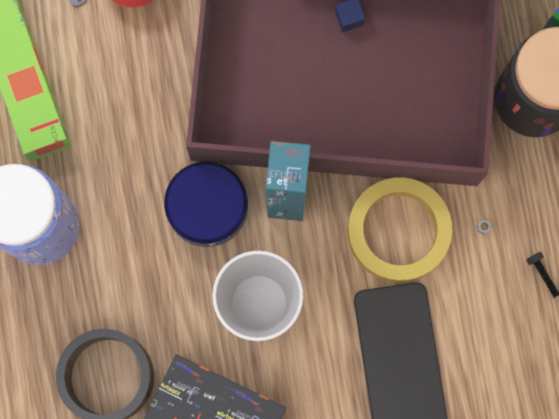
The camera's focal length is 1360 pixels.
How much distance separates the camera from the can at pixel (206, 203)? A rough figure will do.

Approximately 5ft.

ok so the box at pixel (286, 180) and pixel (226, 92), which one is further away from the camera in this shot

Pixel (226, 92).

What's the camera's distance to pixel (250, 3)? A rough figure will do.

Approximately 5ft.

What's the camera's distance to the cube at pixel (349, 15)? A rough figure will do.

Approximately 5ft.

In this picture, how far from the camera is pixel (42, 51)? A rough figure will do.

Approximately 5ft.

camera to pixel (31, 216) distance pls
A rough figure will do.

Approximately 4ft.

